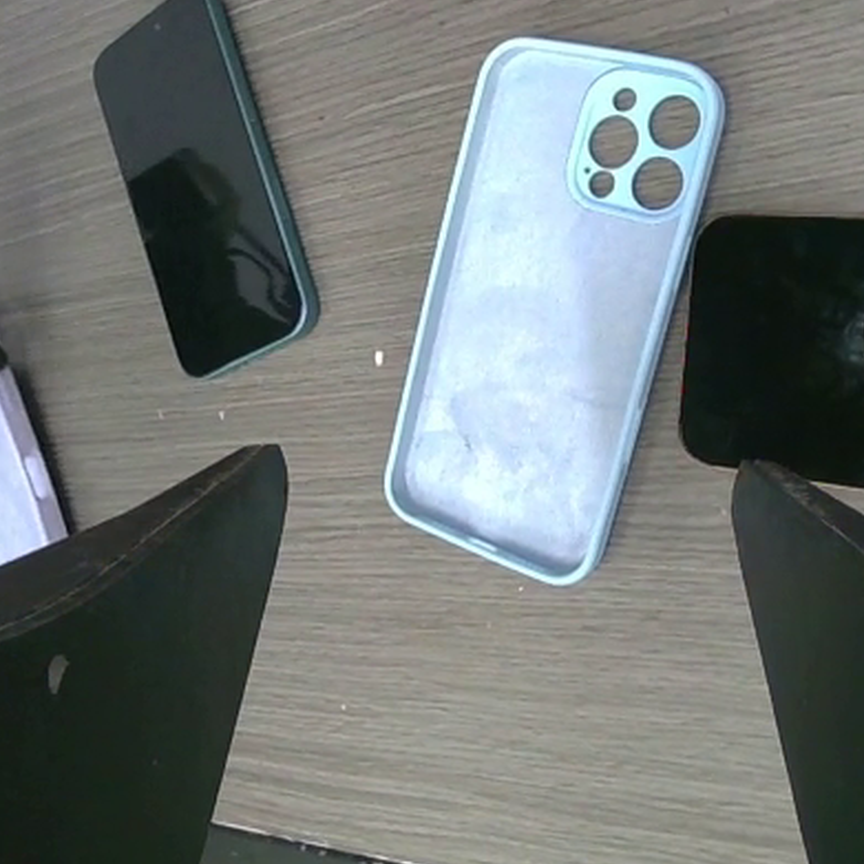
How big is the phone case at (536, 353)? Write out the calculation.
Actual size ~ 16.8 cm
Edge pixels: (486, 558), (612, 52)
Size in pixels = sqrt((612 - 486)**2 + (558 - 52)**2) = 521 px
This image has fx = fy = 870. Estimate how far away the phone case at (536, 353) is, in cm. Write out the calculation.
Distance from the camera = focal length * actual size / size in pixels = 870 * 16.8 / 521 = 28.1 cm
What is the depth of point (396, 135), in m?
0.309
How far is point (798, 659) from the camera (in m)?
0.115
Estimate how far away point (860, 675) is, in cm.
9.5
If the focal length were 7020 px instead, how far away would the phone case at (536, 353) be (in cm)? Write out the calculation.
Distance from the camera = focal length * actual size / size in pixels = 7020 * 16.8 / 521 = 226.4 cm
